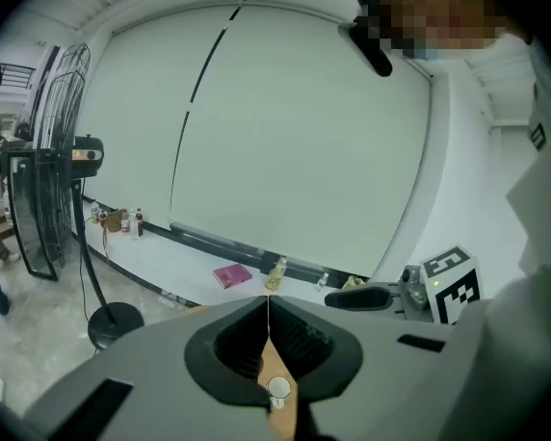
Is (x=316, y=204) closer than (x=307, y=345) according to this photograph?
No

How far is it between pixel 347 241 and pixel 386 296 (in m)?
0.883

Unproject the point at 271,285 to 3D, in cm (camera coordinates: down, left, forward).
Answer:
(43.8, 2.6, 92.3)

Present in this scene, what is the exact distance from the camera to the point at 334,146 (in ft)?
2.680

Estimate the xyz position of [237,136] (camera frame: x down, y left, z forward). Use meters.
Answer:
(-0.510, 0.223, 0.794)

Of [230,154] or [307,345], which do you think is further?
[230,154]

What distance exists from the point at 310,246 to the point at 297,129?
29.53 inches

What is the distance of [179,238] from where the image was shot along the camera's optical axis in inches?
41.94

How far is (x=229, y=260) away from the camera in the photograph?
43.88 inches

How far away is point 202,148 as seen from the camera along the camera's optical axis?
2.644 feet

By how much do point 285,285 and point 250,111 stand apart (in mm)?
1210

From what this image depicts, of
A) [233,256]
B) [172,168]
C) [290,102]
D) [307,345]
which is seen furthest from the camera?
[233,256]

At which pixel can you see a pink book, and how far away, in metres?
(231, 275), 0.915 metres

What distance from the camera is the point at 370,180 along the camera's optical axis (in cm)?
87.3

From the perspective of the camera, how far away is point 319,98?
73.6 cm

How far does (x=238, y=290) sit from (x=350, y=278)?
890 mm

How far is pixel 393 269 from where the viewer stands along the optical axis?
0.919 meters

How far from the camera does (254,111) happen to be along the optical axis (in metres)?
0.755

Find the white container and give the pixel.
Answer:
[278, 390]
